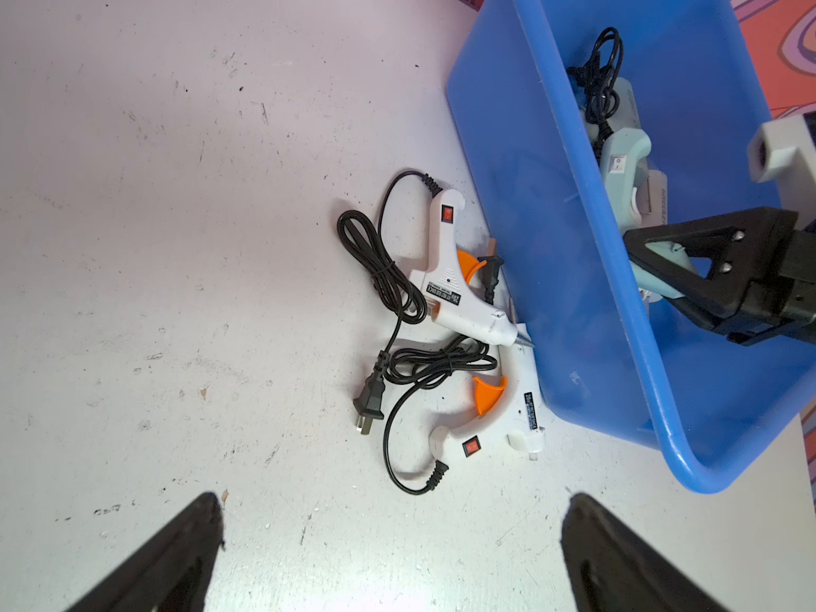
Q1. Is the white glue gun near (461, 312) on the left or right of the gripper as seen in the photo?
A1. Right

Q2. Which side would I find the blue storage box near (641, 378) on relative to my fingers, left or right?
A2. Right

Q3. Along the line the hand is pointing, how far ahead of the fingertips does the blue storage box lie?
A3. ~118 mm

